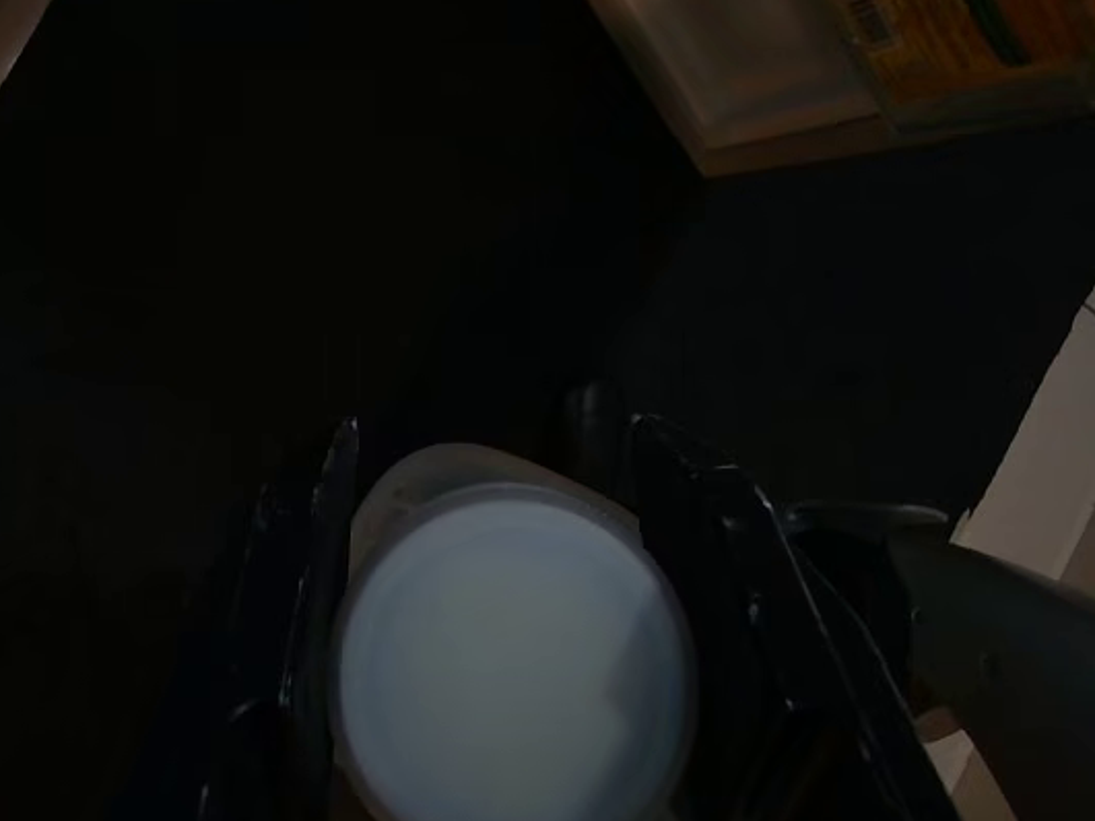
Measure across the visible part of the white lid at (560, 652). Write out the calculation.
Actual span ≈ 3.4 cm
Edges: (330, 652), (693, 652)
Apparent span = 693 − 330 = 363 px
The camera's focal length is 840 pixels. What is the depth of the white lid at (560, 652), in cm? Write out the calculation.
Depth = focal length × actual span ÷ apparent span = 840 × 3.4 ÷ 363 = 7.9 cm
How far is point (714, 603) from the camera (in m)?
0.082
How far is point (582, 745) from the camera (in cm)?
7.8
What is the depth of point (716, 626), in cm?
8.1
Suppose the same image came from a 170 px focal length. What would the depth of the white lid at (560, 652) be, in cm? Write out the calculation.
Depth = focal length × actual span ÷ apparent span = 170 × 3.4 ÷ 363 = 1.6 cm
